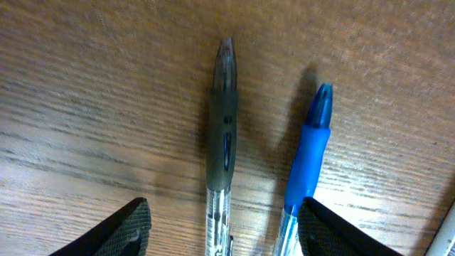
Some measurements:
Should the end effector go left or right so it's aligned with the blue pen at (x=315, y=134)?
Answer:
right
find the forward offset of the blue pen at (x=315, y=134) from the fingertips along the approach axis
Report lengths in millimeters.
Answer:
~9 mm
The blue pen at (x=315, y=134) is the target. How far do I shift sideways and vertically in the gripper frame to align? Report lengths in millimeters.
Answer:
right by 35 mm, then up by 31 mm
